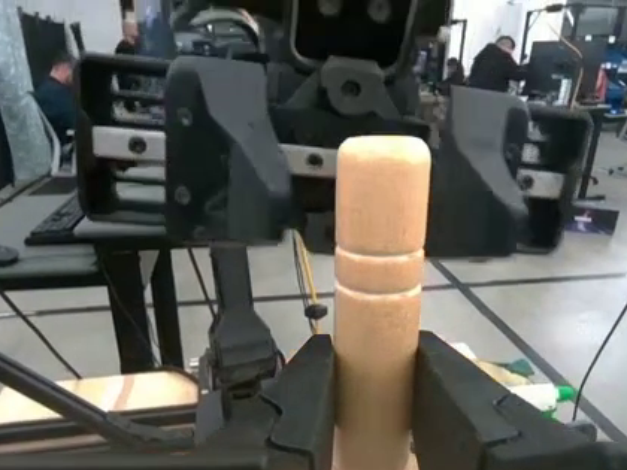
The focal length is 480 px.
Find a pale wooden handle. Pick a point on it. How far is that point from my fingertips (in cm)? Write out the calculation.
Where the fingertips would meet: at (368, 353), depth ≈ 10.9 cm
Pale wooden handle: at (382, 176), depth ≈ 8.0 cm
Forward = object depth - fingertip depth = 8.0 - 10.9 = -2.9 cm
Right of the fingertips ≈ 0.0 cm
Down from the fingertips ≈ -3.4 cm
Straight-line distance = √(forward² + right² + down²) = √((-2.9)² + 0.0² + (-3.4)²) = 4.5 cm
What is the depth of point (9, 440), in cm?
61.5
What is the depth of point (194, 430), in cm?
62.8
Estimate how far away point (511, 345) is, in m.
2.49
